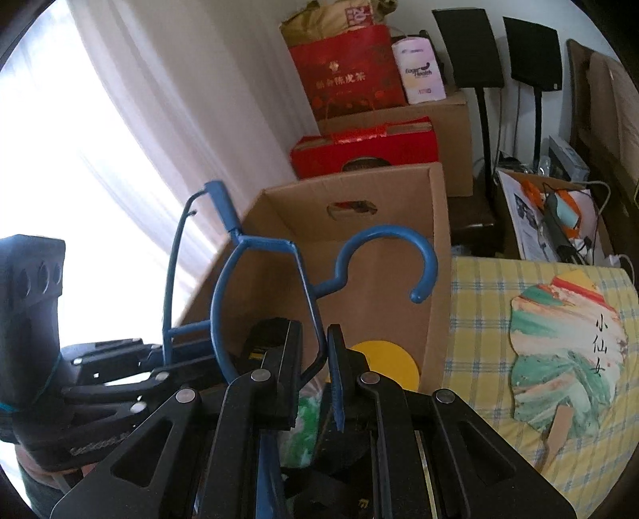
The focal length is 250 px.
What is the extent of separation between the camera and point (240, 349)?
287mm

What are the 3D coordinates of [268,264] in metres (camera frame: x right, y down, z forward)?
(-0.062, -0.001, 0.335)

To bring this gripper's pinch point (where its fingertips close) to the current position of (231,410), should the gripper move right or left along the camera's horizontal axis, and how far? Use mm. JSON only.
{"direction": "left", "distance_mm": 25}

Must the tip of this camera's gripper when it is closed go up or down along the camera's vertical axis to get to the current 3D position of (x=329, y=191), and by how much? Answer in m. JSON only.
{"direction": "up", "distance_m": 0.127}

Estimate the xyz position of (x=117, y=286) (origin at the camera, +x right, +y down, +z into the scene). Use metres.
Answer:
(-0.315, 0.035, 0.300)

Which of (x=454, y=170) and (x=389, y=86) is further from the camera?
(x=454, y=170)

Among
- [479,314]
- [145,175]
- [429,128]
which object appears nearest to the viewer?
[479,314]

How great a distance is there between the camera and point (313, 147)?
1.622 ft

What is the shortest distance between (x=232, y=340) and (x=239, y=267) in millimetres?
90

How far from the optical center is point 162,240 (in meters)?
0.31

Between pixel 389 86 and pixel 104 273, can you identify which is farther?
pixel 389 86

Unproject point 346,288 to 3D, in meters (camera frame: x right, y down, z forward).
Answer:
(0.040, 0.029, 0.300)

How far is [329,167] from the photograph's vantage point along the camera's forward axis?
0.52 meters

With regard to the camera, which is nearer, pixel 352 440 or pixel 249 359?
pixel 352 440

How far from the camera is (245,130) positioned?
0.35 meters

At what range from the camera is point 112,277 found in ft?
0.95

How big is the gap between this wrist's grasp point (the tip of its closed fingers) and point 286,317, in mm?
185

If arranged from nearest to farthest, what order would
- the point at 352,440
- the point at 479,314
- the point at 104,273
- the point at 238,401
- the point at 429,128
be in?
1. the point at 238,401
2. the point at 352,440
3. the point at 479,314
4. the point at 104,273
5. the point at 429,128

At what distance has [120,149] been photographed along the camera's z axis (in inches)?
8.27

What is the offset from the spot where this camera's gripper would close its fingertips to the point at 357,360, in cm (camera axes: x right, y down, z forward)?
(1.6, 0.1, -3.9)

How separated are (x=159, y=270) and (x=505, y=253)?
0.72m

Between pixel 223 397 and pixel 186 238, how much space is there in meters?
0.31

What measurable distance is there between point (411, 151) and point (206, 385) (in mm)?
496

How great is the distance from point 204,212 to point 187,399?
0.28m

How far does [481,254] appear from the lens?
1.768ft

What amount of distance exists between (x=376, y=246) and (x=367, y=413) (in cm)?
27.7

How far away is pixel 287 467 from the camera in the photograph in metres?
0.17
